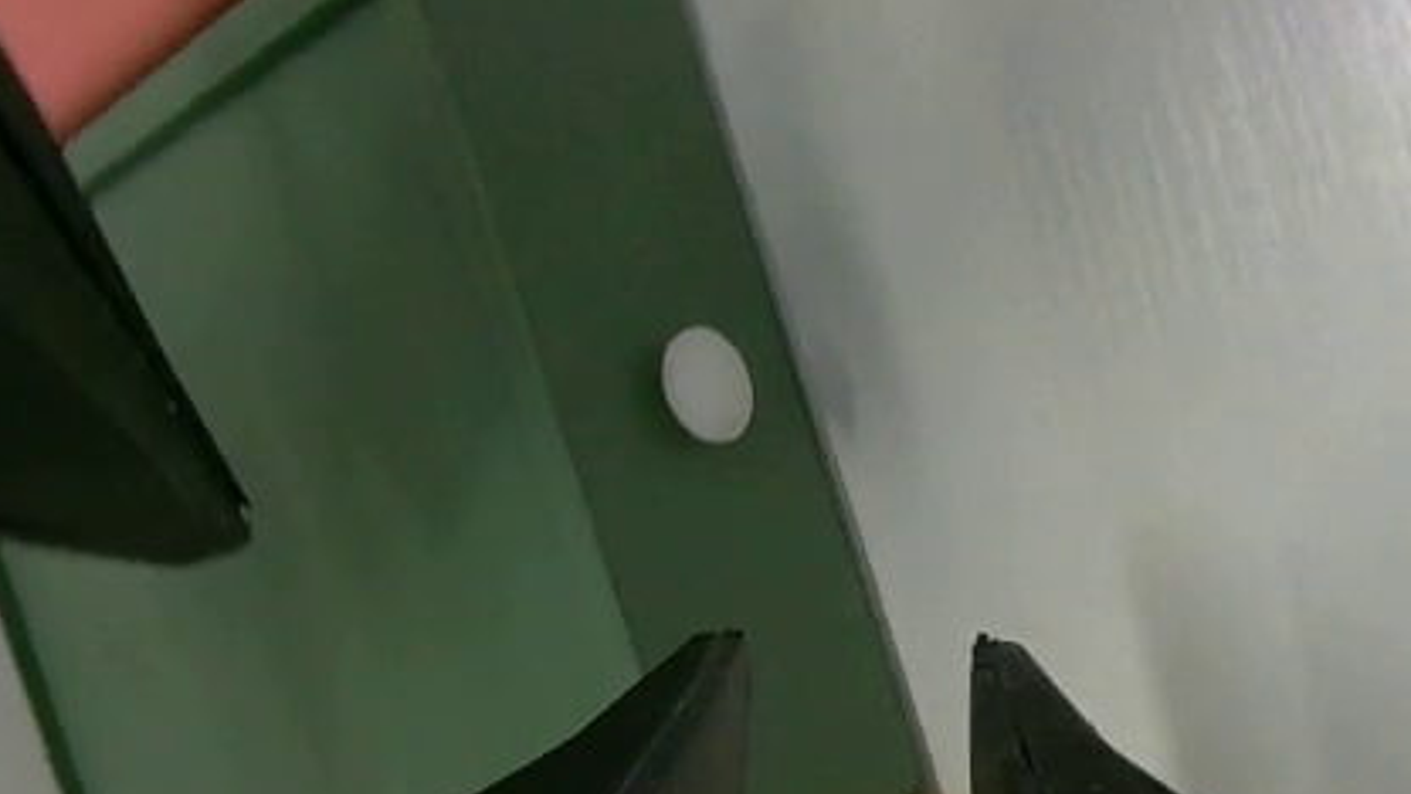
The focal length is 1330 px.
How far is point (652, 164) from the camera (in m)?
0.257
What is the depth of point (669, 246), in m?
0.256
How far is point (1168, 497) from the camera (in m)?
0.247
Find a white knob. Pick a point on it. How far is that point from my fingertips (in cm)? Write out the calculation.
Where the fingertips would meet: pixel (848, 676), depth ≈ 14.9 cm
White knob: pixel (703, 371), depth ≈ 24.7 cm
Ahead = object depth - fingertip depth = 24.7 - 14.9 = 9.8 cm
Right of the fingertips ≈ -3.1 cm
Down from the fingertips ≈ -4.4 cm
Straight-line distance = sqrt(ahead^2 + right^2 + down^2) = sqrt(9.8^2 + (-3.1)^2 + (-4.4)^2) = 11.2 cm
